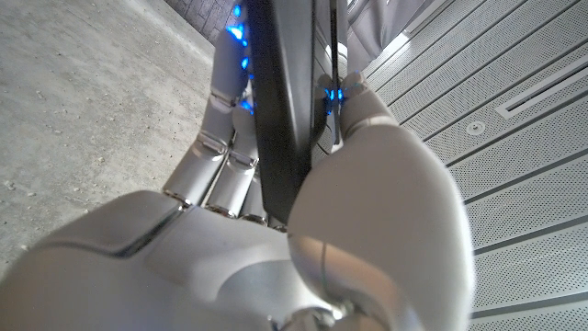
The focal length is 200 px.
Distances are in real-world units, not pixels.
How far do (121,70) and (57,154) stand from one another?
21.8cm

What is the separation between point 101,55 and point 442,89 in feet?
5.140

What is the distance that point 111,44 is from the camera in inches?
16.98

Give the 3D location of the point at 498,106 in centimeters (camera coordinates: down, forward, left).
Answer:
(-29.6, 101.5, -103.9)

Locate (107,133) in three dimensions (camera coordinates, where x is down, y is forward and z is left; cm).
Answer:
(-5.7, 34.0, 30.4)

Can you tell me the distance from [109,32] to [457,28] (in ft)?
5.837

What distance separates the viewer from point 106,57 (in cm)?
40.6

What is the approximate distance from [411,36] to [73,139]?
1.951m

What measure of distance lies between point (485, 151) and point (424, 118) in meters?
0.363

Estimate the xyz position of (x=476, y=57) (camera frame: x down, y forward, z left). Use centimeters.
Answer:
(-59.6, 116.3, -106.4)

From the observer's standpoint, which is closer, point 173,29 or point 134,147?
point 134,147

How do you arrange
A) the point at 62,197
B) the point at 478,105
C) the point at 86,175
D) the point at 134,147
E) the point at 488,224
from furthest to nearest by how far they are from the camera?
the point at 478,105
the point at 488,224
the point at 134,147
the point at 86,175
the point at 62,197

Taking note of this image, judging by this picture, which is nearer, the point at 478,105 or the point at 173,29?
the point at 173,29

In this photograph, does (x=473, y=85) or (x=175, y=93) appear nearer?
(x=175, y=93)

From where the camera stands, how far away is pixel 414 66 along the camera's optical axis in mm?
1425

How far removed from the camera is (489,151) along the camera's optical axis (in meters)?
0.980

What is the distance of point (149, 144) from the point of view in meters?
0.382

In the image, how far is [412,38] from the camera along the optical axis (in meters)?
1.505

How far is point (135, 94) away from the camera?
414 mm

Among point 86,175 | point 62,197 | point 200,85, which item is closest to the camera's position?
point 62,197

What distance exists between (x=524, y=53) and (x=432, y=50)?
46.1 centimetres

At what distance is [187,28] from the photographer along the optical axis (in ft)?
2.205

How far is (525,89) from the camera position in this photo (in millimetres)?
966
